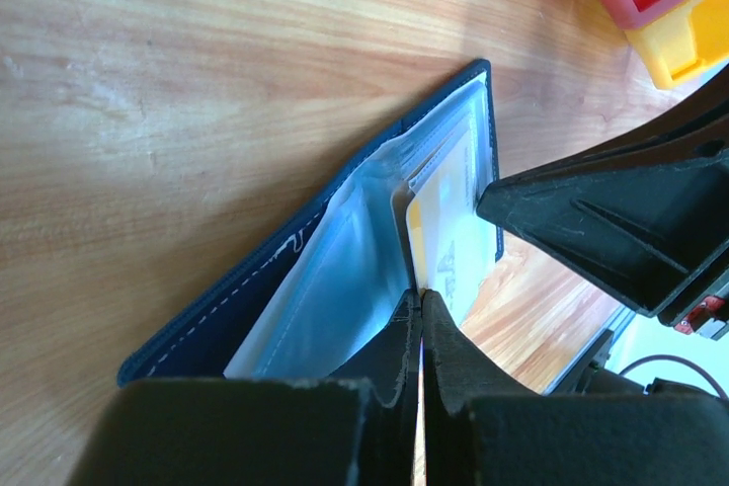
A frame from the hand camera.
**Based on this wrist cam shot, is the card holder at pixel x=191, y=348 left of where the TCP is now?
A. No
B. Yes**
B.

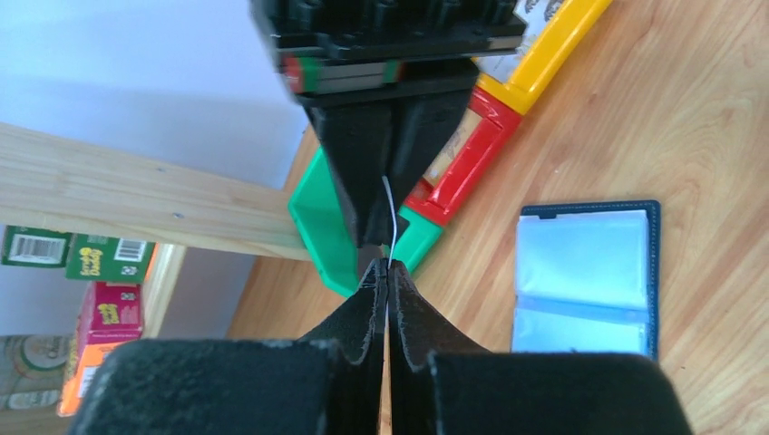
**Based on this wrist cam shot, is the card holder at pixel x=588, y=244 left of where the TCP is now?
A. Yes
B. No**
B.

